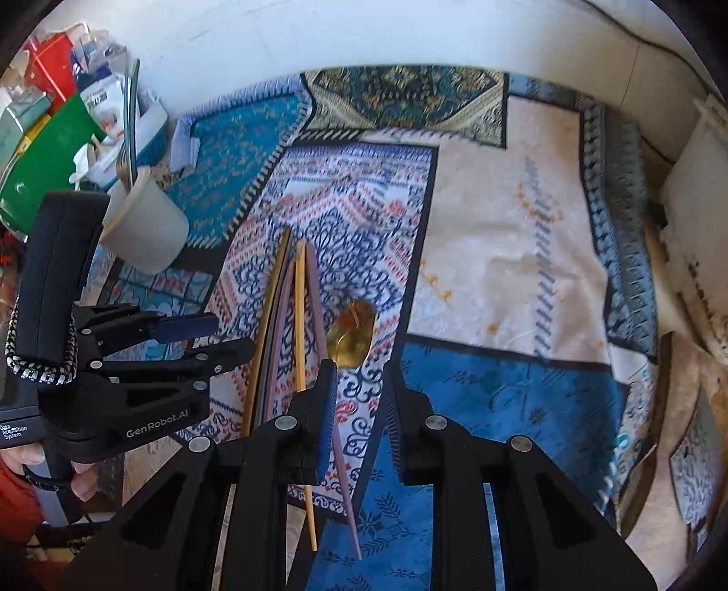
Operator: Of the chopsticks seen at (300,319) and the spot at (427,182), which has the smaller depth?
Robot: the chopsticks seen at (300,319)
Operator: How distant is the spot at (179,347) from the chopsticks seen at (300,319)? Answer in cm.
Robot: 12.4cm
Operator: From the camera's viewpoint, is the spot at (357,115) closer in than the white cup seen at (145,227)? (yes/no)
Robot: no
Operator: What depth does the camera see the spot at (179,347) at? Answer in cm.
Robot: 21.6cm
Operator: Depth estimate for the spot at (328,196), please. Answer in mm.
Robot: 242mm
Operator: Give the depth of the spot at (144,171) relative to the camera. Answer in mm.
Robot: 193mm
